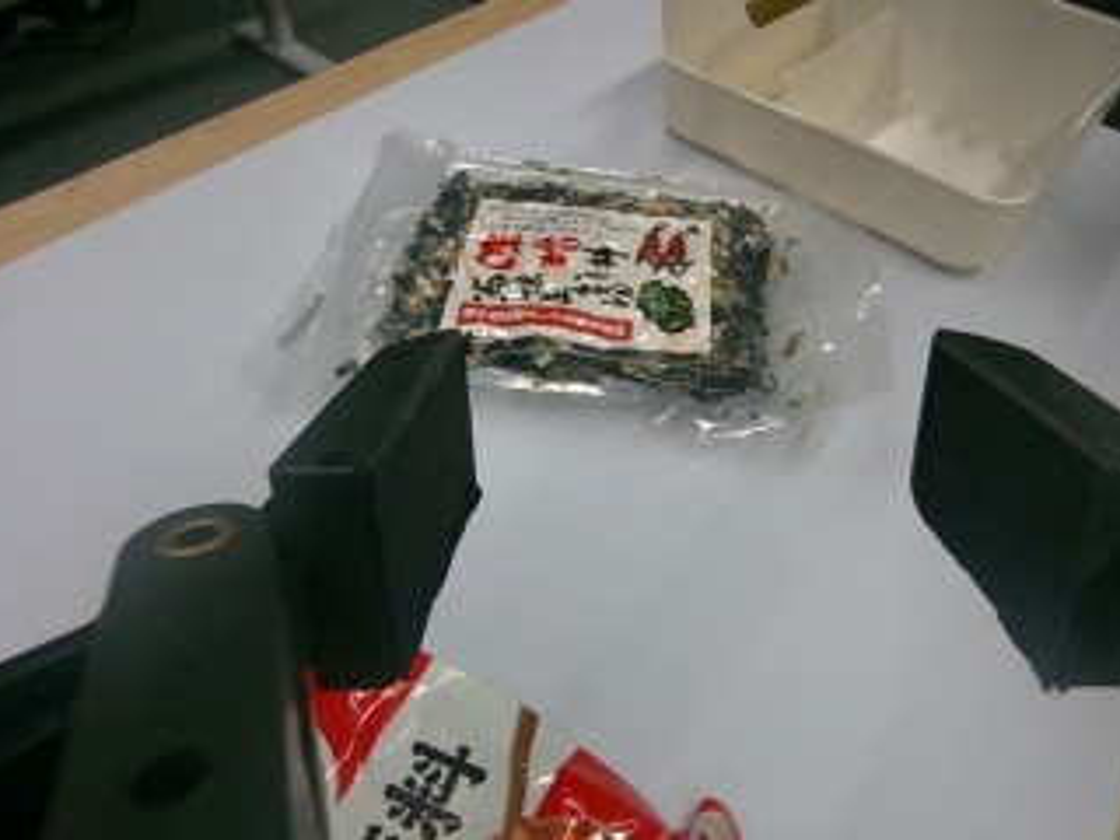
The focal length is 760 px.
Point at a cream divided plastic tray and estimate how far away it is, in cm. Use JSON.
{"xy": [908, 106], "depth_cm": 48.6}
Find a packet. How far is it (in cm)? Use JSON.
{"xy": [449, 764], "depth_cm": 23.5}
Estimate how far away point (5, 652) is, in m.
0.247
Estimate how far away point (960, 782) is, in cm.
24.6
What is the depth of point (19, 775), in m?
0.061
